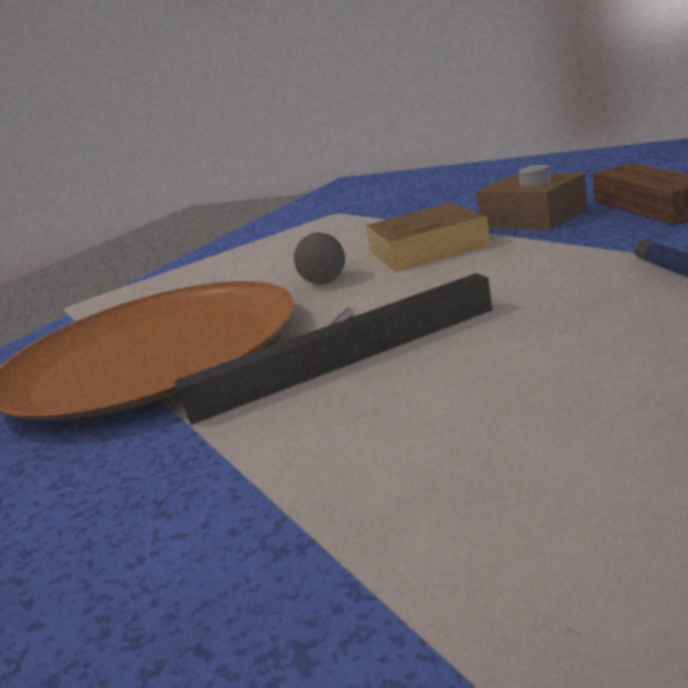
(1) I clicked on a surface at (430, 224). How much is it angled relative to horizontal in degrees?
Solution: 1 deg.
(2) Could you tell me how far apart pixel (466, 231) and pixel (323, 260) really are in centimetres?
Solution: 11cm.
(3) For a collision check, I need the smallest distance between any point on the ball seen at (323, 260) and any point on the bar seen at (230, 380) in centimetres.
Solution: 12cm.
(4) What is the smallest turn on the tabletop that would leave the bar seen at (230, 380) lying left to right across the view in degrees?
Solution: 23 deg.
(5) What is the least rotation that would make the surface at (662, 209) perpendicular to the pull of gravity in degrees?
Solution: 90 deg.
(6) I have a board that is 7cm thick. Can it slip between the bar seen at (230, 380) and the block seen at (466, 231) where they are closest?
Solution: Yes.
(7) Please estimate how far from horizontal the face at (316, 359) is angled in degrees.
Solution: 90 deg.
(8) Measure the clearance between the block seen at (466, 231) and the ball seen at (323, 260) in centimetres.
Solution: 3cm.
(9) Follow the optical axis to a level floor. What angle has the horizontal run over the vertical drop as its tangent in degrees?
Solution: 67 deg.
